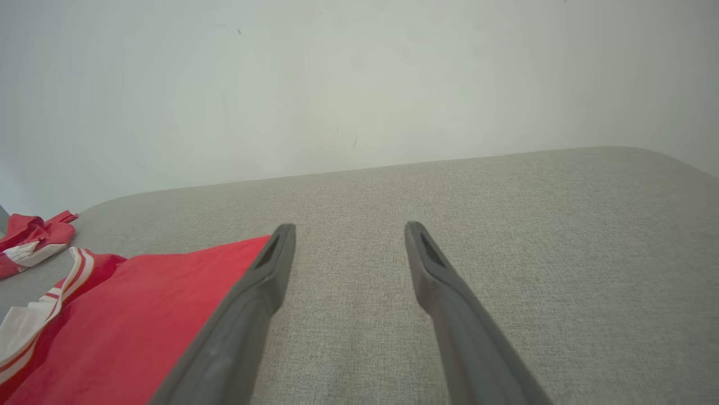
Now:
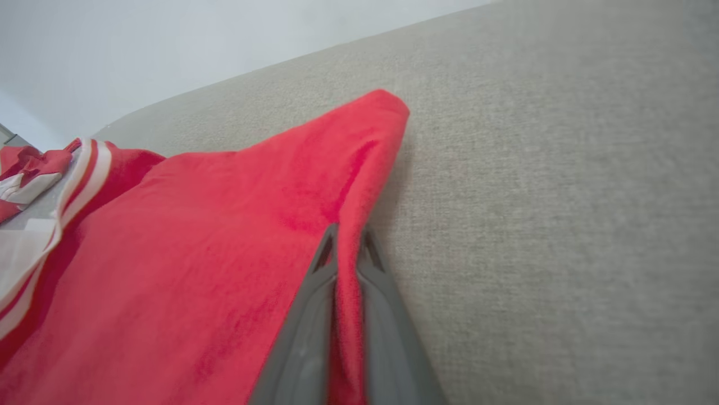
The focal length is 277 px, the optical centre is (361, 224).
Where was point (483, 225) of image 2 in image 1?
[381, 303]
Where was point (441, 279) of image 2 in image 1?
[358, 328]
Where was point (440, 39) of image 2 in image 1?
[377, 190]
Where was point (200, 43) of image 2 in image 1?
[202, 150]
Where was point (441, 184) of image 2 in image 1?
[364, 280]
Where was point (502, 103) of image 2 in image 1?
[400, 238]
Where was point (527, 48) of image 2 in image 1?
[420, 206]
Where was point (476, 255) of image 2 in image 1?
[376, 317]
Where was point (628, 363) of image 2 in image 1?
[431, 363]
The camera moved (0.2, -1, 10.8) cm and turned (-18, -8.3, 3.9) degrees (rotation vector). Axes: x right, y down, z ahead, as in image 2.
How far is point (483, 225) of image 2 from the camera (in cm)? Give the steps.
Match in image 1: (381, 303)
Lens distortion: small
With the camera's turn undone = (381, 303) rotated by (18, 8.3, -3.9) degrees = (423, 212)
Disparity in x = 423 - 483 = -60 px
Pixels from centre = 423 - 361 = 62 px
Depth = (focal length · move right - pixels from centre · move ahead) / disparity = (277 · 0.2 - 62 · 10.8) / (-60) = (55.4 - 669.6) / (-60) = -614.2 / (-60) = 10.2 cm
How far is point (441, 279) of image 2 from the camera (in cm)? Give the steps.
Match in image 1: (358, 328)
Lens distortion: small
With the camera's turn undone = (358, 328) rotated by (18, 8.3, -3.9) degrees = (401, 236)
Disparity in y = 236 - 279 = -43 px
Pixels from centre = 236 - 224 = 12 px
Depth = (focal length · move down - pixels from centre · move ahead) / disparity = (277 · (-1) - 12 · 10.8) / (-43) = (-277 - 129.6) / (-43) = -406.6 / (-43) = 9.5 cm
